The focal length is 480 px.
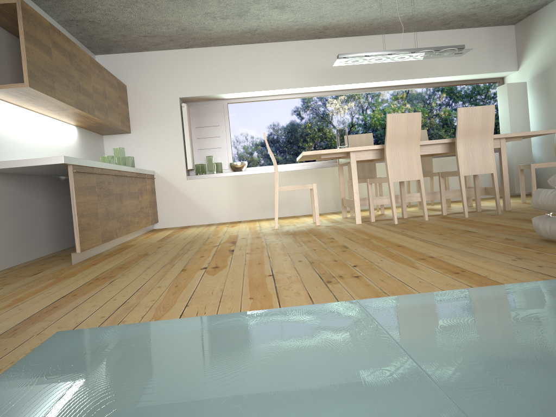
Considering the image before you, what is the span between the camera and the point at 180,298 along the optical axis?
212 centimetres

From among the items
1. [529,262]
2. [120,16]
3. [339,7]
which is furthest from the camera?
[339,7]

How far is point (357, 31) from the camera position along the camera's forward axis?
21.6 ft

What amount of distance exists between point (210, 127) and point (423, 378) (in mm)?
6289

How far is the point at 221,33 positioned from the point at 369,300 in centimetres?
510

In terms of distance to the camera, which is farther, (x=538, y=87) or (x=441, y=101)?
(x=441, y=101)

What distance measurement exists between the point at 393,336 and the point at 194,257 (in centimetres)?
226

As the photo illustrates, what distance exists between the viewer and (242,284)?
7.55 ft

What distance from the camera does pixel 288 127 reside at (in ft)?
23.6

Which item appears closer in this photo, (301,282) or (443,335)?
(443,335)

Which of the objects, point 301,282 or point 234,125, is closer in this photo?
point 301,282

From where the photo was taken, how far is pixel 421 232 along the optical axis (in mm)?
3662

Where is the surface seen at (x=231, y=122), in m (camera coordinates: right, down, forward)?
(-0.69, -1.06, 7.15)

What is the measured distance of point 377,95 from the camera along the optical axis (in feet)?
23.9

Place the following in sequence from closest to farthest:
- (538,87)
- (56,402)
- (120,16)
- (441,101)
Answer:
1. (56,402)
2. (120,16)
3. (538,87)
4. (441,101)

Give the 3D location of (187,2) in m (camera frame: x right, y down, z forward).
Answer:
(-0.95, -2.01, 5.05)

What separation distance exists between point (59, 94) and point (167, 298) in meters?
2.78

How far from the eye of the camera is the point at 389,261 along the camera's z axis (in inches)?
101

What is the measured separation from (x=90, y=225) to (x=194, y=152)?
3307 millimetres

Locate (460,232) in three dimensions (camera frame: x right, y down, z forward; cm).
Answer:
(131, 28, 346)

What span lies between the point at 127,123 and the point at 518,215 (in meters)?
4.87

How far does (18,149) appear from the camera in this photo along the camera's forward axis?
13.5ft

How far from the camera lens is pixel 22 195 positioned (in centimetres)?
411
